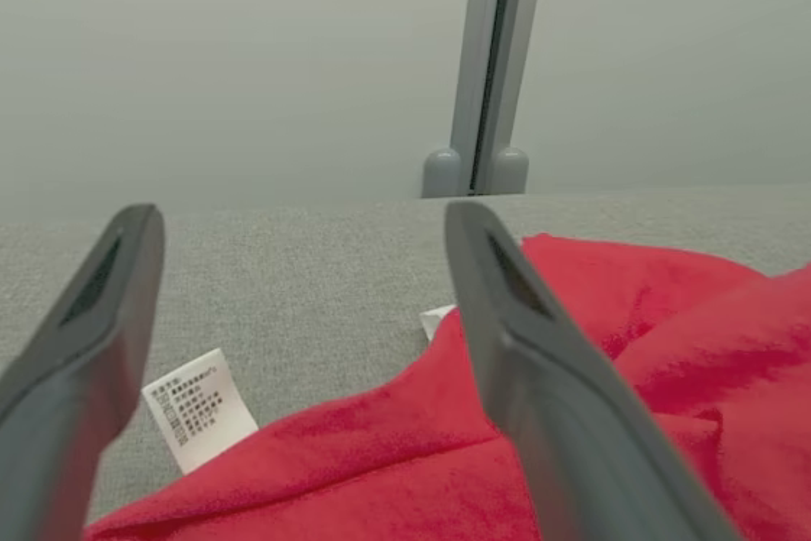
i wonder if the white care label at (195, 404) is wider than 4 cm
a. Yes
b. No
b

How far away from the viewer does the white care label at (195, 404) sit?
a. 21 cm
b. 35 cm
a

